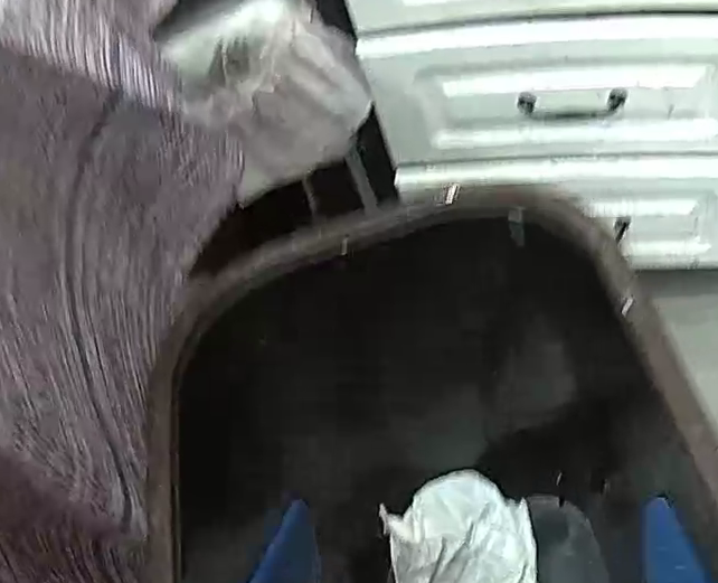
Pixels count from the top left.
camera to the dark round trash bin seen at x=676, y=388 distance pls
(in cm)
22.1
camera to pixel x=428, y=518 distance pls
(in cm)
45.7
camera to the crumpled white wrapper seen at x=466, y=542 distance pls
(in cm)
44.6
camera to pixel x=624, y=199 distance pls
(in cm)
74.8
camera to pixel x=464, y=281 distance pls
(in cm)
34.3
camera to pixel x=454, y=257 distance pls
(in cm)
33.4
